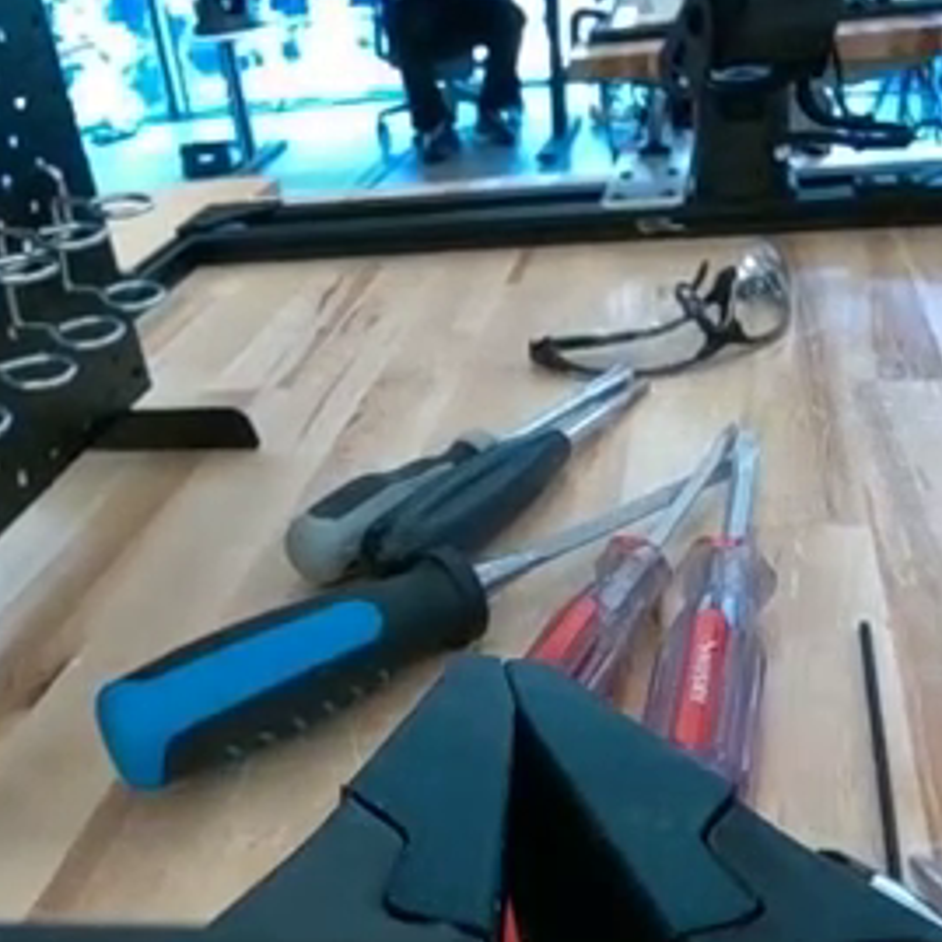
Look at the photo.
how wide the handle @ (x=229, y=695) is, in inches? 1.4 in.
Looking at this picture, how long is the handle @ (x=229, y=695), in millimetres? 127 mm.
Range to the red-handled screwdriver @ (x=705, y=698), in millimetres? 323 mm.
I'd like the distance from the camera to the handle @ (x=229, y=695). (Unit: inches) 12.9 in.
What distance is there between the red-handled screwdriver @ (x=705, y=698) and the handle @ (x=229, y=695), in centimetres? 13.6 cm.
